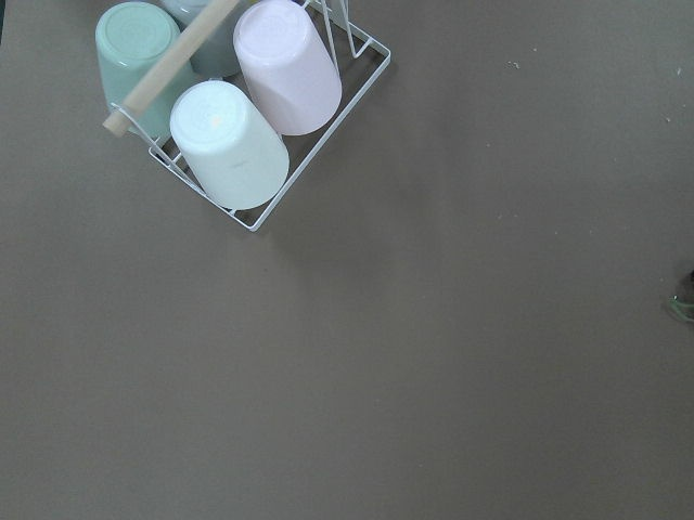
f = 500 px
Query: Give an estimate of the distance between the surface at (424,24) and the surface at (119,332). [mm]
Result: approx. 430 millimeters
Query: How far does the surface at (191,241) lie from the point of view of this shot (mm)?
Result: approx. 488 millimeters
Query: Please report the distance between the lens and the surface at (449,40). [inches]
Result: approx. 20.3 inches
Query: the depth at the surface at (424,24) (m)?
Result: approx. 0.519 meters
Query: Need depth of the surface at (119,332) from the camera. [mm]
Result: approx. 476 millimeters
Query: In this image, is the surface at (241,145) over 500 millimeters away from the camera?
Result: no
